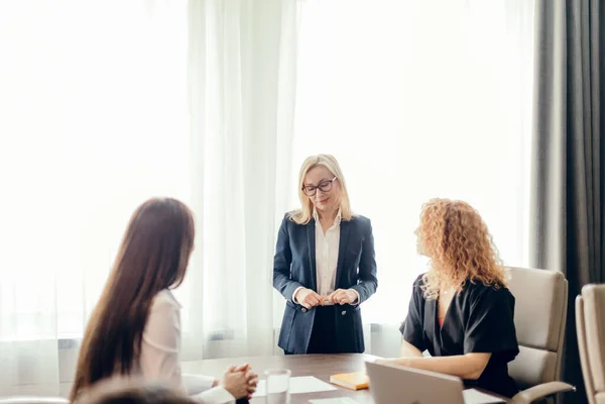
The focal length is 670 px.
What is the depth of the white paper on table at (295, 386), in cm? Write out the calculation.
Endpoints: (253, 395), (337, 388)
Actual size ≈ 27.1 cm
Size in the image = sqrt((337 - 253)^2 + (395 - 388)^2) = 84 px
Distance = focal length * actual size / size in the image = 670 * 27.1 / 84 = 216.2 cm
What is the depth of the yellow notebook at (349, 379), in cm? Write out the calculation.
Endpoints: (330, 382), (368, 379)
Actual size ≈ 12.6 cm
Size in the image = sqrt((368 - 330)^2 + (382 - 379)^2) = 38 px
Distance = focal length * actual size / size in the image = 670 * 12.6 / 38 = 222.2 cm
